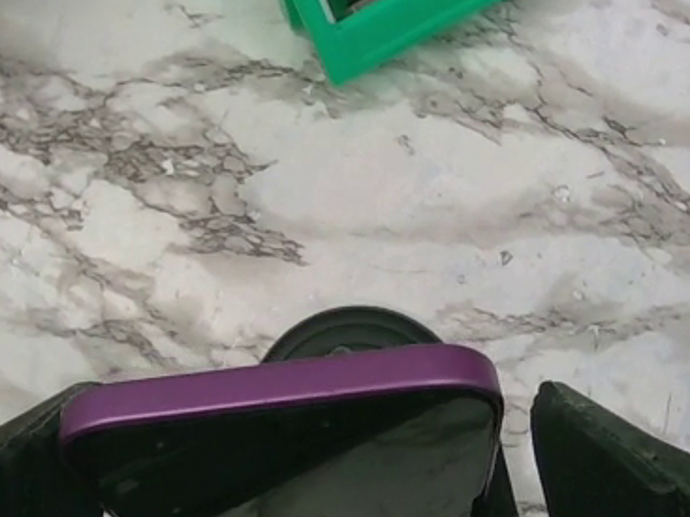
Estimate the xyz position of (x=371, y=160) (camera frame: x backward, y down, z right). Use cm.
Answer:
(-39.5, -5.1, 1.4)

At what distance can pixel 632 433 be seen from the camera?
10.9 cm

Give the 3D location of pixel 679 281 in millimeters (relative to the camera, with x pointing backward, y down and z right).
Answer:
(-372, 12, 170)

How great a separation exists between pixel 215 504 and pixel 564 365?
10.64 inches

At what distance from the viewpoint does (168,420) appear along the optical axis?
11.2 cm

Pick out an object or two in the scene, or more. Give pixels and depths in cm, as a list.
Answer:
- purple-edged phone (288, 469): 12.5 cm

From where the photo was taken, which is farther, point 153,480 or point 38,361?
point 38,361

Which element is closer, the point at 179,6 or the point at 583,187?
the point at 583,187

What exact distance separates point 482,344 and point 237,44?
0.690 ft

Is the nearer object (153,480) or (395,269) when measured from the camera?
(153,480)

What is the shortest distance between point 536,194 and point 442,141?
0.185ft

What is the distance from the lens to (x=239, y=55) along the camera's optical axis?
411 millimetres

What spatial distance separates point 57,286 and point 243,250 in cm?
10.1

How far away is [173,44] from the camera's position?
0.415 meters

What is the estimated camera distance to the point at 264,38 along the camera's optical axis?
41.3cm

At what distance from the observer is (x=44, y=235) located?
0.397 m

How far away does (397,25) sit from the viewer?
1.205 feet

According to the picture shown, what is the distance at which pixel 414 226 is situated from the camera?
1.267 ft
